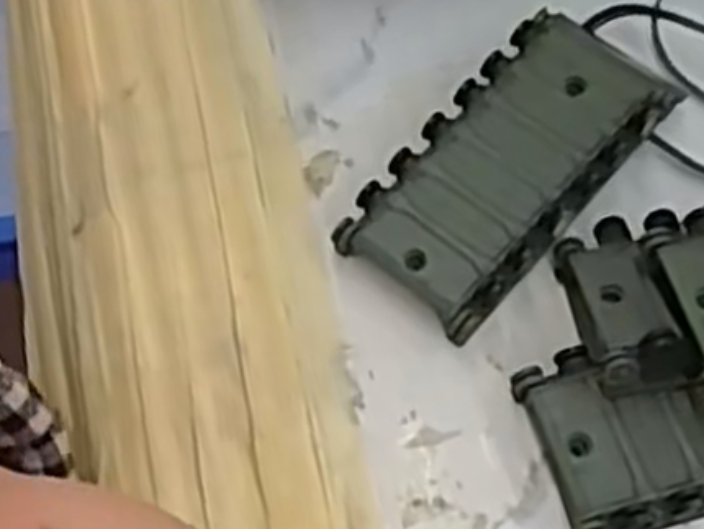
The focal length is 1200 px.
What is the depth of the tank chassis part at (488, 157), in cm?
31.2
